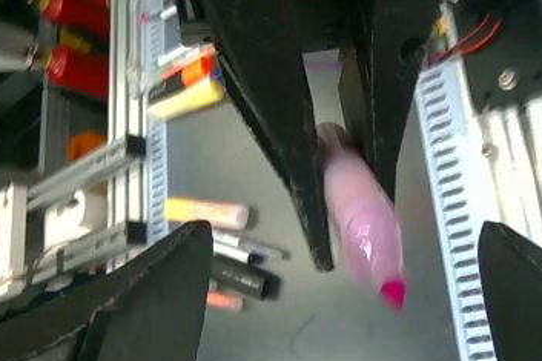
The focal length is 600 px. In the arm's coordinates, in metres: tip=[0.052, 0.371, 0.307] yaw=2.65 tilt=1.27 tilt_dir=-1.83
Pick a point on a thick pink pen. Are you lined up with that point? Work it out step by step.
Thick pink pen: at (361, 209)
Spot straight below the gripper: (349, 233)
Offset right in the image ≈ 0.000 m
Offset up in the image ≈ 0.007 m
Image right, in the arm's axes = (cos(yaw), sin(yaw)) = (cos(2.65), sin(2.65)) = (-0.882, 0.472)
Image up, in the arm's axes = (-sin(yaw), cos(yaw)) = (-0.472, -0.882)
Move = offset right · image right + offset up · image up = 0.000 · (-0.882, 0.472) + 0.007 · (-0.472, -0.882) = (-0.003, -0.006) m
New position = tip + move = (0.052, 0.371) + (-0.003, -0.006) = (0.049, 0.365) m
Distance to move = √((-0.003)² + (-0.006)²) = 0.007 m
Lined up (within 0.02 m)? 0.007 < 0.02, so yes
